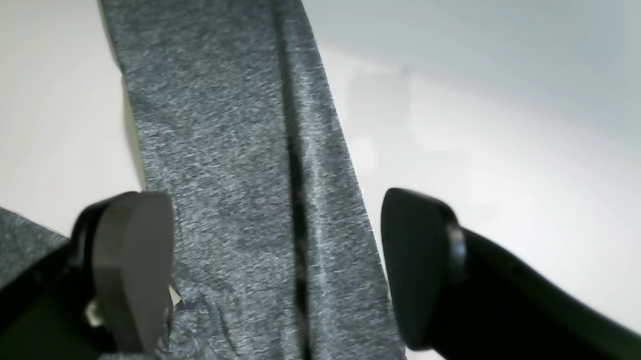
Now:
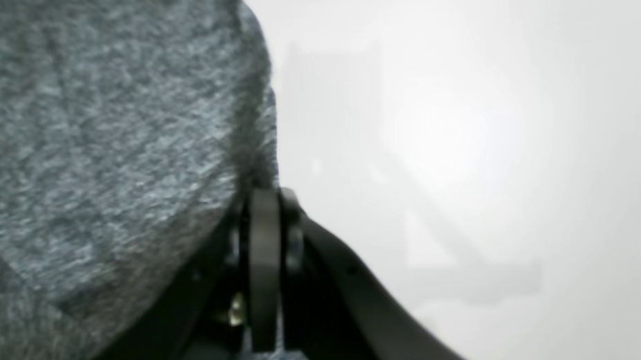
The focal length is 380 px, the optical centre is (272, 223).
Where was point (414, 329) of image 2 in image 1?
on the gripper
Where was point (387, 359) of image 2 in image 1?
on the gripper
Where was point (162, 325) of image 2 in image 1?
on the gripper
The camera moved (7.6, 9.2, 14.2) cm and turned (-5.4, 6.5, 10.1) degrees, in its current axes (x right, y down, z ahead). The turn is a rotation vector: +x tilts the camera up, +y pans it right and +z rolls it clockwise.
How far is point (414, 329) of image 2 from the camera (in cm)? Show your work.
Match in image 1: it moves with the camera, so can't triangulate
Estimated depth: about 6.6 cm
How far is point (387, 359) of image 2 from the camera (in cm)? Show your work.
Match in image 1: it moves with the camera, so can't triangulate
Estimated depth: about 5.8 cm
